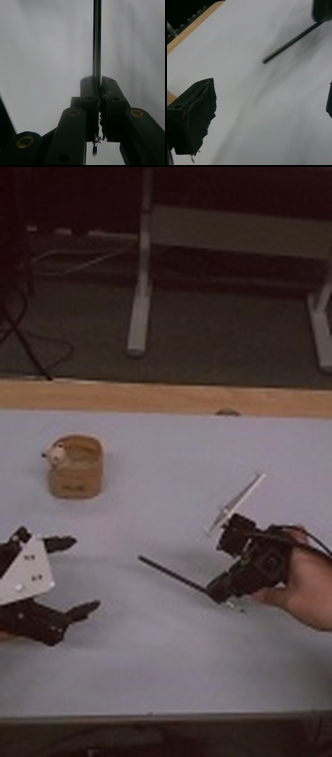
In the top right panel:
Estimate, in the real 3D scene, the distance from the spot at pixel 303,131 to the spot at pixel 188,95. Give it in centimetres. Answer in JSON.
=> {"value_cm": 14.1}
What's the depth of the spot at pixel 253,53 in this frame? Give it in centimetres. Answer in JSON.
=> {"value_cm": 29.8}
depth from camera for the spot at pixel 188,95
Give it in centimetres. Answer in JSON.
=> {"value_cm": 7.9}
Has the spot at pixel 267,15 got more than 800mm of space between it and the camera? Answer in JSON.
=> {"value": false}
